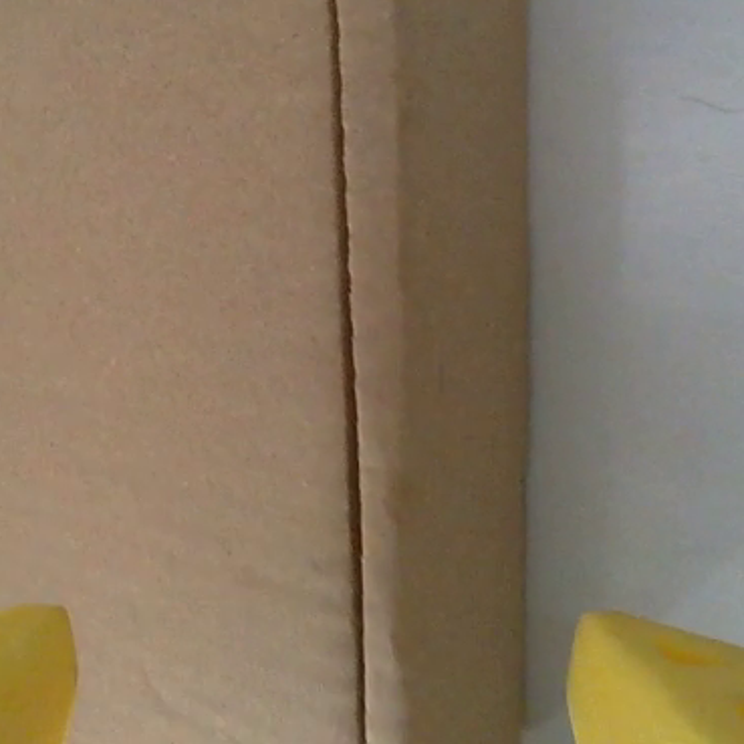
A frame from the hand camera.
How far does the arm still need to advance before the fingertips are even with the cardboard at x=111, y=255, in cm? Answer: 5.9 centimeters
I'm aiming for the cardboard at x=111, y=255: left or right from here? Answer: Left
